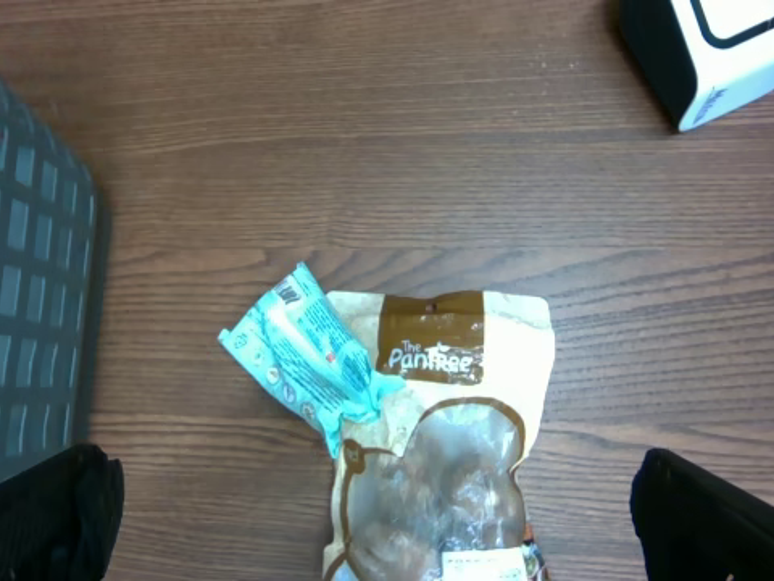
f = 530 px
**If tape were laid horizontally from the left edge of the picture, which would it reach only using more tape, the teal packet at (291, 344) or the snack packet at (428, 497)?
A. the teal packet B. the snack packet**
B

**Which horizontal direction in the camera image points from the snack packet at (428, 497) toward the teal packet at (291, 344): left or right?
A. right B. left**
B

